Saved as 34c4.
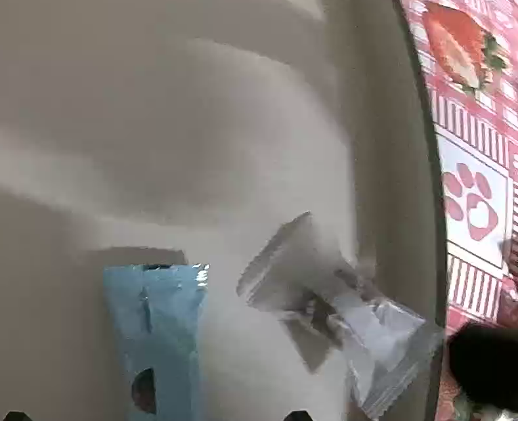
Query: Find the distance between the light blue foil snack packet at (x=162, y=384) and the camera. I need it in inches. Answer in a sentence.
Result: I'd say 5.1 inches.
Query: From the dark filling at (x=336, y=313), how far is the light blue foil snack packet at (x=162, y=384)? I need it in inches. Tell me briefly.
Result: Approximately 2.9 inches.
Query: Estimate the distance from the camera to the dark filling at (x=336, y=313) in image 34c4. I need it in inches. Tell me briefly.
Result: About 6.1 inches.
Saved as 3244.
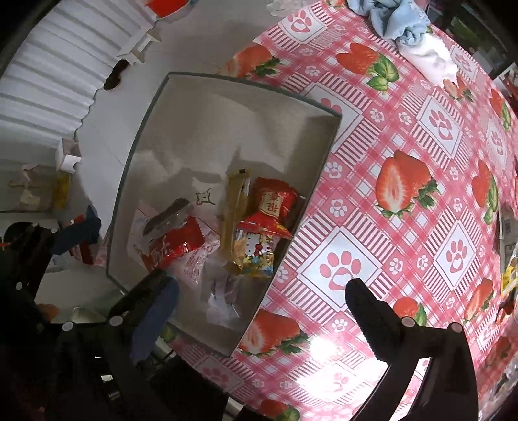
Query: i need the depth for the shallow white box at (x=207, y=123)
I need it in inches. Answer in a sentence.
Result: It's 7.6 inches away.
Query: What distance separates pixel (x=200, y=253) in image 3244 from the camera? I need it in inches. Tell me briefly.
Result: Depth: 8.0 inches.
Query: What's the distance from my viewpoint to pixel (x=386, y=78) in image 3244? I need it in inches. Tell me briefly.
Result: About 6.4 inches.
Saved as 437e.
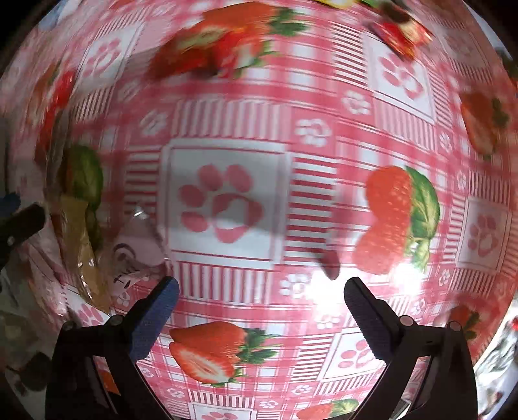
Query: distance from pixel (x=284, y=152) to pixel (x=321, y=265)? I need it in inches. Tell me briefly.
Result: Somewhere around 2.9 inches.
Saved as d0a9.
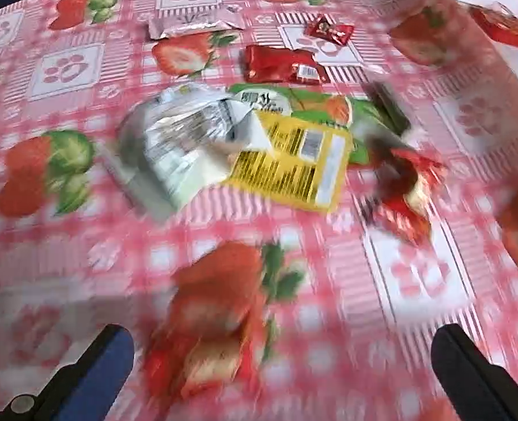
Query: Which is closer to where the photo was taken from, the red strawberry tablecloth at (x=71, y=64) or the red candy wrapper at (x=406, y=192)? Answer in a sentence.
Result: The nearer one is the red candy wrapper.
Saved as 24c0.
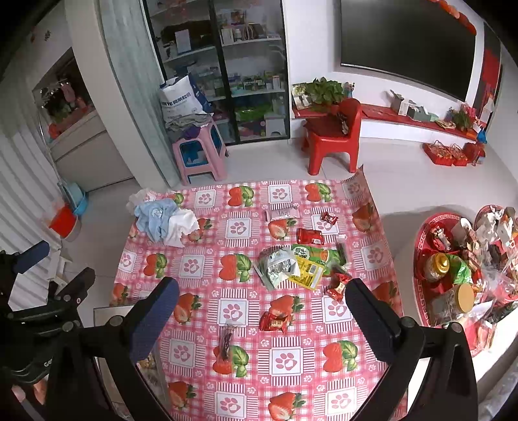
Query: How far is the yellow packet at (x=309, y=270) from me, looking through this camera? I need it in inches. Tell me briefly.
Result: Looks like 19.2 inches.
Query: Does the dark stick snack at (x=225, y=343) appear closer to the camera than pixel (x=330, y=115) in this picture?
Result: Yep.
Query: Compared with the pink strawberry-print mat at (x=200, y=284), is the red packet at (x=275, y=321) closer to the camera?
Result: Yep.
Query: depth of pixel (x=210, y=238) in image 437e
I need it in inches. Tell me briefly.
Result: 4.6 inches from the camera.
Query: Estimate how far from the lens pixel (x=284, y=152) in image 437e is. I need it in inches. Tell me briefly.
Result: About 4.3 inches from the camera.
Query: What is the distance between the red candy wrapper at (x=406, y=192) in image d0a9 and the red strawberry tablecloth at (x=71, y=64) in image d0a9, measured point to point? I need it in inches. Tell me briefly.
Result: Close to 12.7 inches.
